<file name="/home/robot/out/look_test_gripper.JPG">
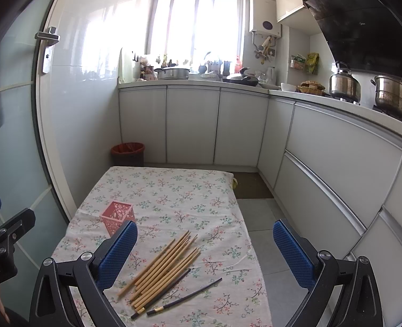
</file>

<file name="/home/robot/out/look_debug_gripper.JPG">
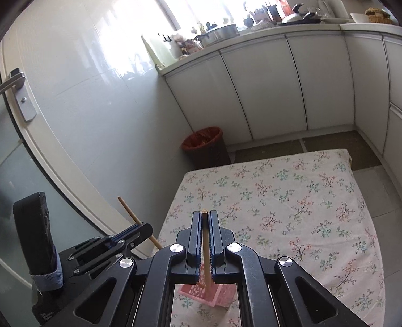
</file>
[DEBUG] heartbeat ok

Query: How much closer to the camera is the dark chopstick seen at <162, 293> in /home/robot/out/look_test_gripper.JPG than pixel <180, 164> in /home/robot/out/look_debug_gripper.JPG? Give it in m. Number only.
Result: 0.703
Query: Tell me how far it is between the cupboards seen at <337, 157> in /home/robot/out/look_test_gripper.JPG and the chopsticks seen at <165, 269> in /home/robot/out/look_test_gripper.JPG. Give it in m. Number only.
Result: 0.732
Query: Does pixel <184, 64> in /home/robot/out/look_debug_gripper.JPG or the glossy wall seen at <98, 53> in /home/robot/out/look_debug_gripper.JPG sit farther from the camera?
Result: pixel <184, 64> in /home/robot/out/look_debug_gripper.JPG
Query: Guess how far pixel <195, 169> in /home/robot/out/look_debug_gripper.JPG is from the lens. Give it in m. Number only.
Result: 1.077
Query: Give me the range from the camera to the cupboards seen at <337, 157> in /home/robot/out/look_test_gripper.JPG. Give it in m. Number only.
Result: 0.501
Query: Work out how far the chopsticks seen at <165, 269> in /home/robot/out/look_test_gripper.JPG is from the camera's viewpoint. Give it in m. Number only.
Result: 0.332
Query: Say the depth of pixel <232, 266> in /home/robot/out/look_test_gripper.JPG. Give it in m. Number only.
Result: 0.354
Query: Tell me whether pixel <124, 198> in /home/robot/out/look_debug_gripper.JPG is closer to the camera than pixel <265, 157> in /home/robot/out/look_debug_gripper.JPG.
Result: yes
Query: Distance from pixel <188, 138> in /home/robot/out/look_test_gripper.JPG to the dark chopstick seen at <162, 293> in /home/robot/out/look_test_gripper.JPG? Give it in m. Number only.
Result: 1.130
